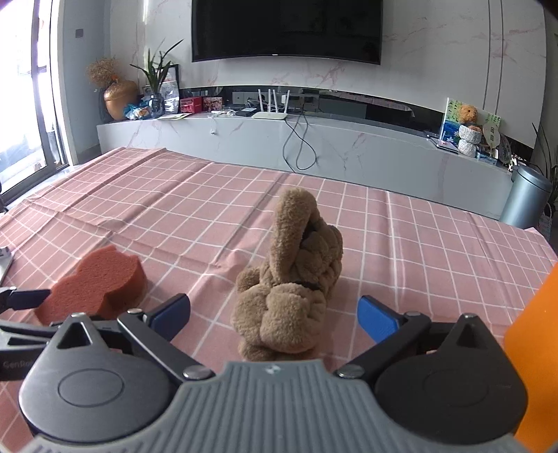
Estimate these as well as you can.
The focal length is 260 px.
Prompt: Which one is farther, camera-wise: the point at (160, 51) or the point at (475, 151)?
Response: the point at (160, 51)

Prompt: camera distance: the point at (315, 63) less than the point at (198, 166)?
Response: no

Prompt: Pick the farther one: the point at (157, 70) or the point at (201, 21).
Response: The point at (157, 70) lies farther out.

